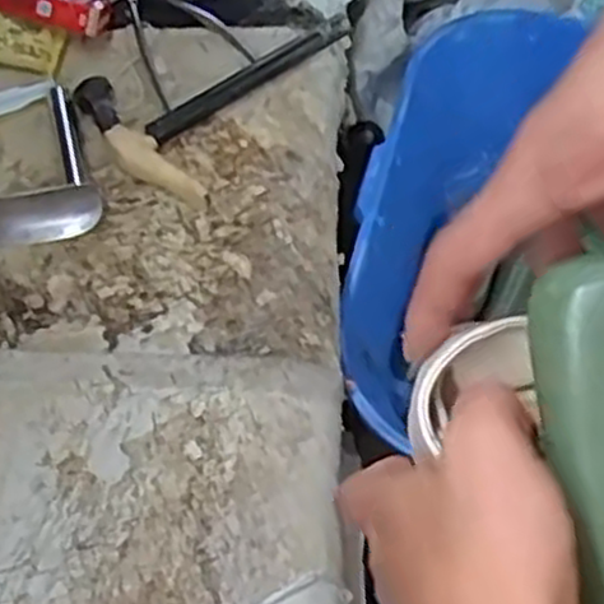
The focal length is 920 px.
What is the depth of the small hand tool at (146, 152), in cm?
73.0
